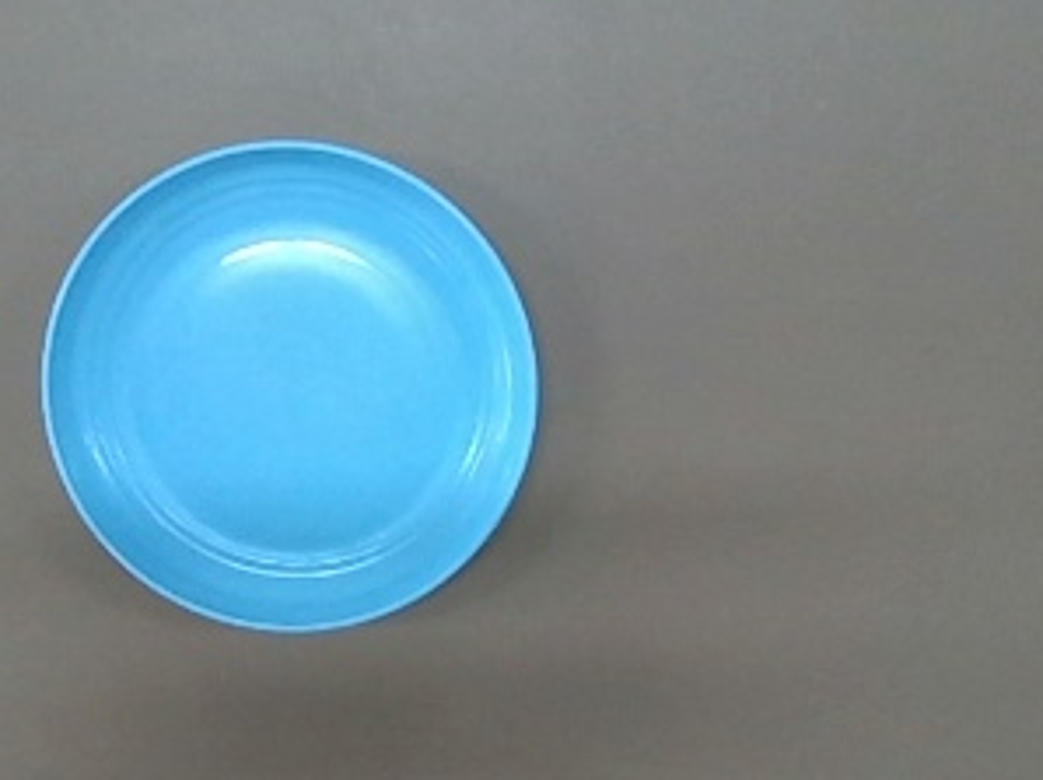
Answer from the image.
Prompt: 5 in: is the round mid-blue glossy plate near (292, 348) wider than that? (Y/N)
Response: Y

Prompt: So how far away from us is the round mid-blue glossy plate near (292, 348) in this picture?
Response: approximately 22 in

